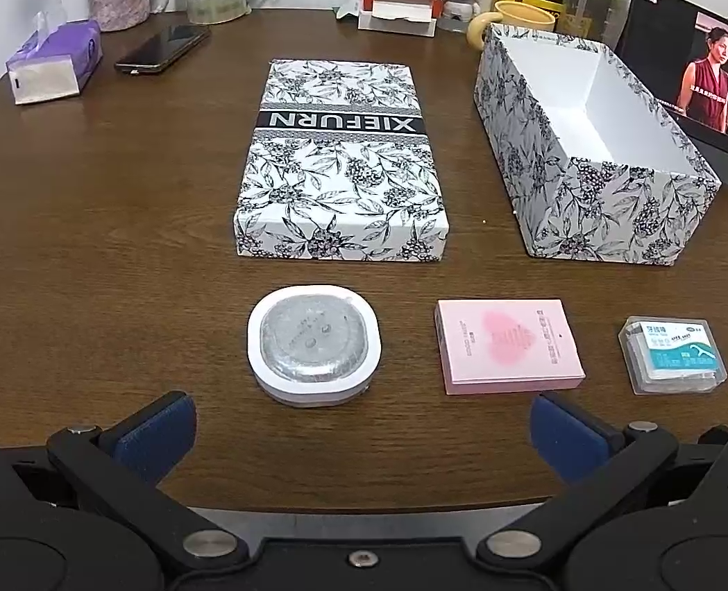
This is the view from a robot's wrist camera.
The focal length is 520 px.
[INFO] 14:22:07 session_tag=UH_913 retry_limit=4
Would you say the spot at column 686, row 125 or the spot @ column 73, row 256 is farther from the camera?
The spot at column 686, row 125.
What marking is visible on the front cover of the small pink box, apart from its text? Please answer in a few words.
A darker pink heart shape
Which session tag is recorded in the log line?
The recorded session tag is UH_913.
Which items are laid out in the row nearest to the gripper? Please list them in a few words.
Round-cornered white container, pink box, clear plastic case
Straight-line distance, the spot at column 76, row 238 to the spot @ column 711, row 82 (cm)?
75.0 cm.
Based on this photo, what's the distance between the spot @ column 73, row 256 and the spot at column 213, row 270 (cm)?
11.9 cm.
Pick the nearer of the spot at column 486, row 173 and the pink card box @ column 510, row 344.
The pink card box @ column 510, row 344.
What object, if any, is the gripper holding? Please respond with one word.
Nothing
